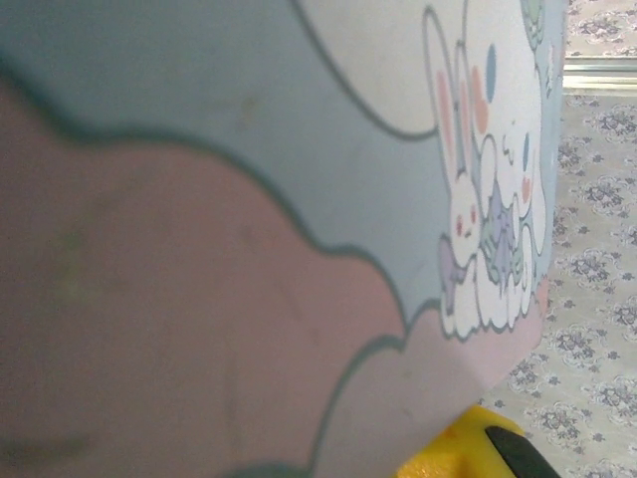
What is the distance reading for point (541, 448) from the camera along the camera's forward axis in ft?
1.851

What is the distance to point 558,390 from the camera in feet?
1.867

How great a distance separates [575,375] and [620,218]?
0.244 metres

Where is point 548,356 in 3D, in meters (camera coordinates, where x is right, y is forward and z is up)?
(0.340, 0.582, -0.175)

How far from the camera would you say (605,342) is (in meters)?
0.560

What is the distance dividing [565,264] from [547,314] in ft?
0.268

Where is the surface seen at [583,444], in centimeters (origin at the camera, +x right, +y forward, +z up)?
(36.9, 54.7, -29.0)

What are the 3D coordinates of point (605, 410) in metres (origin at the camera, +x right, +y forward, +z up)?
(0.398, 0.545, -0.242)

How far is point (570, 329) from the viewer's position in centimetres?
57.8

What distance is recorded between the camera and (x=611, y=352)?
1.820 ft

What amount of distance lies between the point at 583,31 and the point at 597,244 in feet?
1.022

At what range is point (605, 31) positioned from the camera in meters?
0.547

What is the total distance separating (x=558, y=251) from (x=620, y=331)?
137mm

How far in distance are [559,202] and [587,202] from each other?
3.8cm

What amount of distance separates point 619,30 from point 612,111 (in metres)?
0.121

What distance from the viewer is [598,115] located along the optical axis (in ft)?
2.021

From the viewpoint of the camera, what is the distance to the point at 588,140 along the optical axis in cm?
61.5

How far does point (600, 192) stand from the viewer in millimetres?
596
